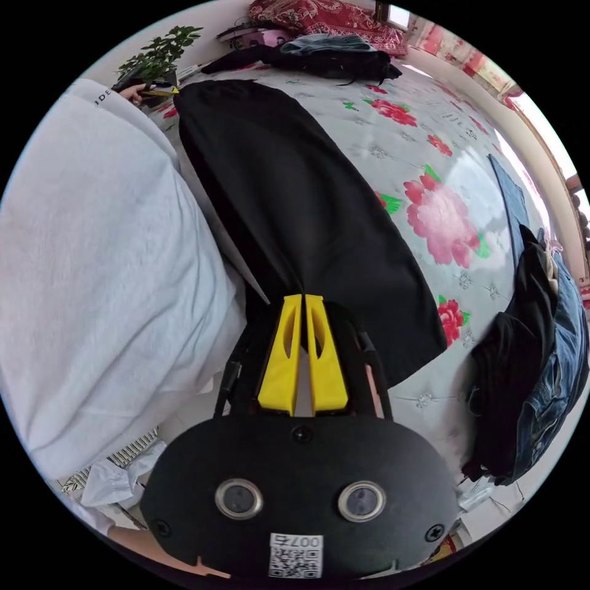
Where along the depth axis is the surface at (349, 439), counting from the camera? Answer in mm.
From the viewpoint of this photo, the surface at (349, 439) is 42 mm away.
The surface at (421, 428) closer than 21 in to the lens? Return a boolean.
True
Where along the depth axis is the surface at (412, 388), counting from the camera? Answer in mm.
The z-distance from the camera to the surface at (412, 388) is 247 mm.
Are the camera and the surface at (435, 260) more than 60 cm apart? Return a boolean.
False
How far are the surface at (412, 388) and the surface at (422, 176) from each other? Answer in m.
The vector from the surface at (412, 388) to the surface at (422, 176) has a length of 0.437 m.
